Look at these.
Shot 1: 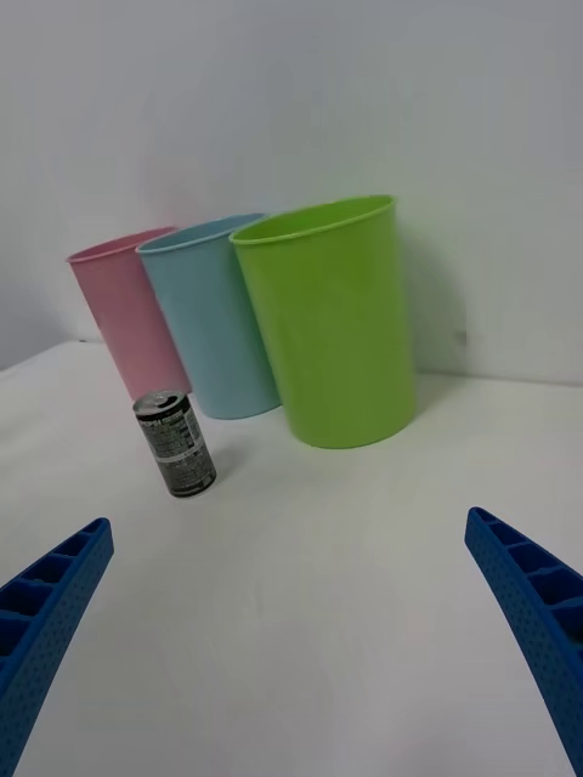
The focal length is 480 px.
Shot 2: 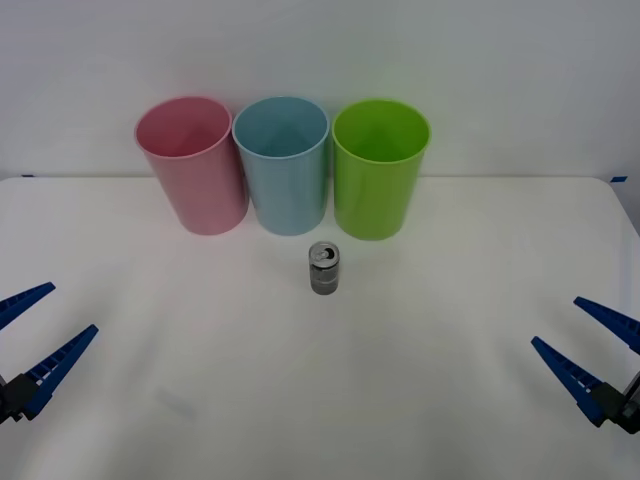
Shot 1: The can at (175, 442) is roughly 5 cm across.
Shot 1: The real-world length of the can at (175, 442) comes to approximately 11 cm.
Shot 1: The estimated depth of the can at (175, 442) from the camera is 45 cm.
